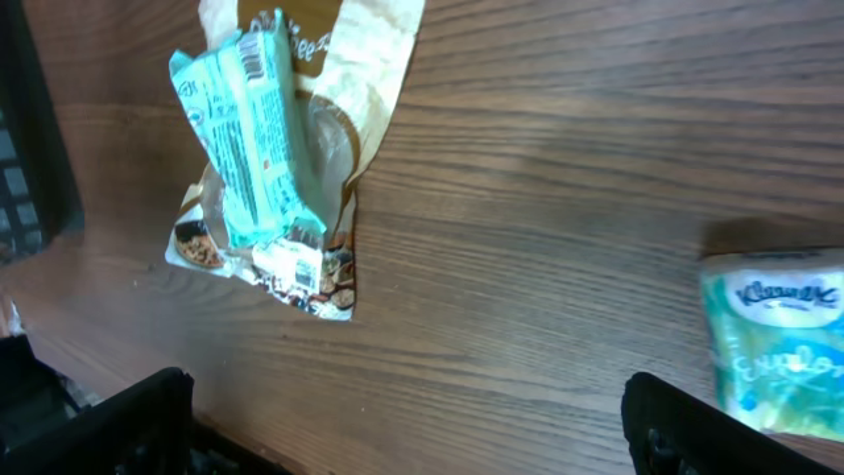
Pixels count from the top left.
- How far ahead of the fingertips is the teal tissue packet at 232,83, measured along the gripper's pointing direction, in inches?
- 7.2 inches
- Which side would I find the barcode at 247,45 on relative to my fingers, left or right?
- Left
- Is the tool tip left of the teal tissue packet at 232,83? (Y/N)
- N
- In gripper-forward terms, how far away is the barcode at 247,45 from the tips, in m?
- 0.187 meters
